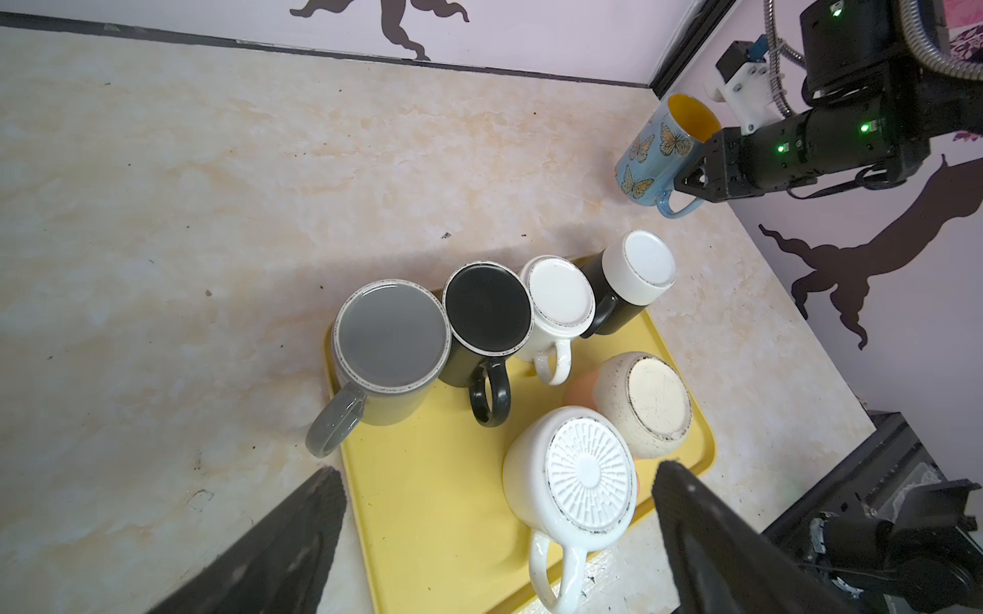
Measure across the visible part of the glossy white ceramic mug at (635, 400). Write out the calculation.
Physical size ≈ 7.6 cm
Edge pixels: (615, 427), (665, 362)
Size in the image = √((665 - 615)² + (427 - 362)²) = 82 px
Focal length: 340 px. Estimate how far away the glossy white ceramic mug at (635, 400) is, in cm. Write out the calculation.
Depth = focal length · physical size / size in the image = 340 · 7.6 / 82 = 31.5 cm
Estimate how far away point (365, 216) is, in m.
0.391
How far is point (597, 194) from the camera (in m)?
0.542
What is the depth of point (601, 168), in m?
0.574
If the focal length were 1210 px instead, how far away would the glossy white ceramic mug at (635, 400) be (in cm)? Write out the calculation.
Depth = focal length · physical size / size in the image = 1210 · 7.6 / 82 = 112.1 cm
